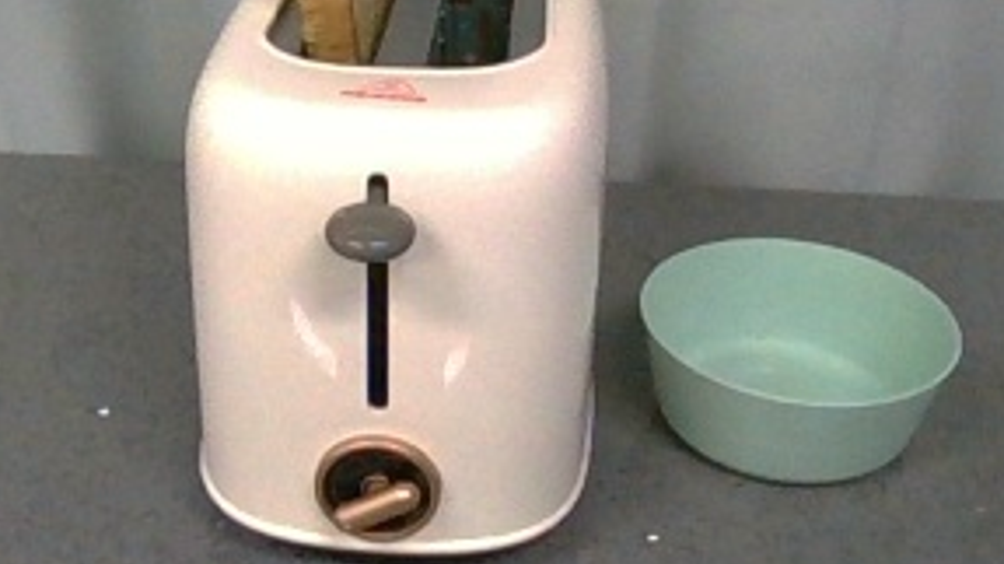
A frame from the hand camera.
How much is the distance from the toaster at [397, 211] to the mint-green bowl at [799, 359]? Around 26.3 centimetres.
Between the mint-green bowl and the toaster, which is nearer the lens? The toaster, by the look of it.
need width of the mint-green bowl It's about 11.4 centimetres across.
